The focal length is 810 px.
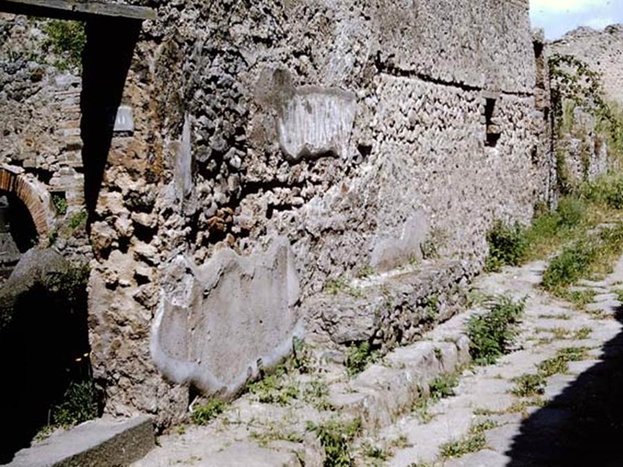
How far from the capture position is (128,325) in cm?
419

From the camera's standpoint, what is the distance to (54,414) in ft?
13.7

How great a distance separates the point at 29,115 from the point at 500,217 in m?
5.82

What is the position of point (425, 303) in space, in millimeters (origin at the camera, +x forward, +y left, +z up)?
(6755, -949, -580)

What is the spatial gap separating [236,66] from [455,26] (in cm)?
439

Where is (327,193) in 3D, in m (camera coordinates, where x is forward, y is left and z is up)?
(6.08, -0.12, 0.30)

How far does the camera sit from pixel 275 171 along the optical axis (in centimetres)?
540

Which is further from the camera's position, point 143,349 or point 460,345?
point 460,345

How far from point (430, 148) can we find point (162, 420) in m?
4.63

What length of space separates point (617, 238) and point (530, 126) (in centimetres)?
195

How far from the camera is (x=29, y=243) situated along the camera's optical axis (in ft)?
32.6

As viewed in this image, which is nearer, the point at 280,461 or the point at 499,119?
the point at 280,461

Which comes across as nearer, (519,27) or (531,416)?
(531,416)

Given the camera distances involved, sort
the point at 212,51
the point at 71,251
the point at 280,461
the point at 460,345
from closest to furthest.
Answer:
the point at 280,461, the point at 212,51, the point at 460,345, the point at 71,251

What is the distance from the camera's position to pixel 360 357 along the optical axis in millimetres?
5433

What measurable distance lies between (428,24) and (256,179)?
3.59 m

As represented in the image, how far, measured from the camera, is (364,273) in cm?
660

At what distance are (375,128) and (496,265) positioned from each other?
3.38 metres

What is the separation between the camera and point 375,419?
16.1 ft

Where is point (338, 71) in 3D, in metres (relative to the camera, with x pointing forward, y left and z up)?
(6.19, -0.21, 1.23)

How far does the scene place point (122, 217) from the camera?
4.27 meters

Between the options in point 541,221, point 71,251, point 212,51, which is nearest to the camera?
point 212,51

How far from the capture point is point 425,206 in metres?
7.85
